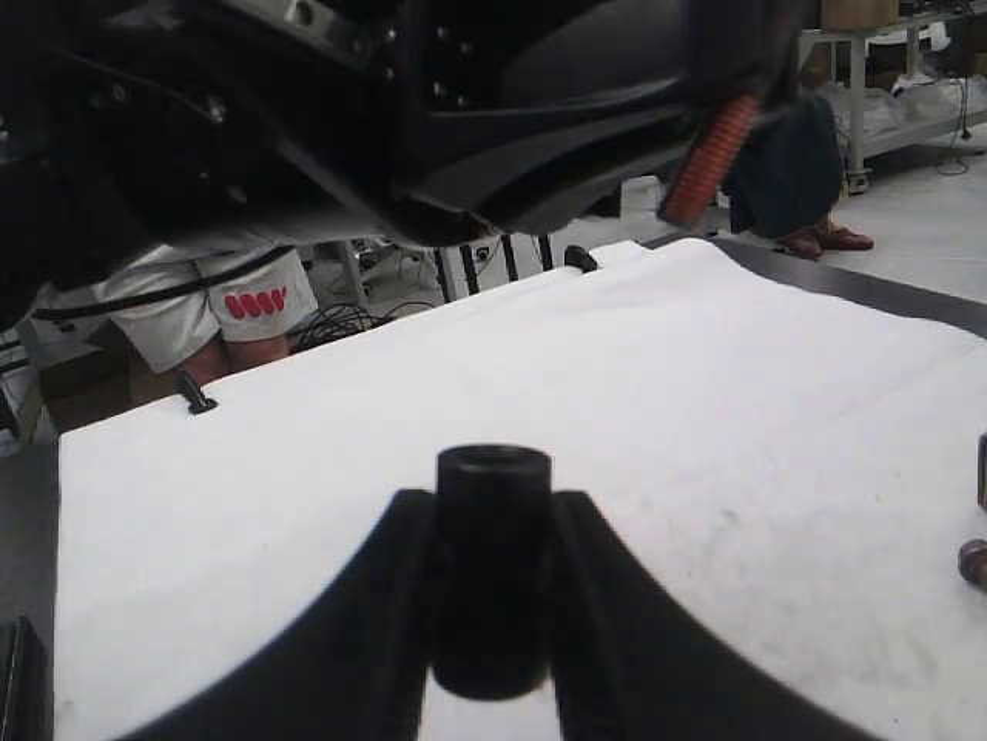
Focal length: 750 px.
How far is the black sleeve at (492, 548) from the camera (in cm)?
10.3
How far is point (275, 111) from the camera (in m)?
0.155
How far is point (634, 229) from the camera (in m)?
3.469
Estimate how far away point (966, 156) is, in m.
3.646
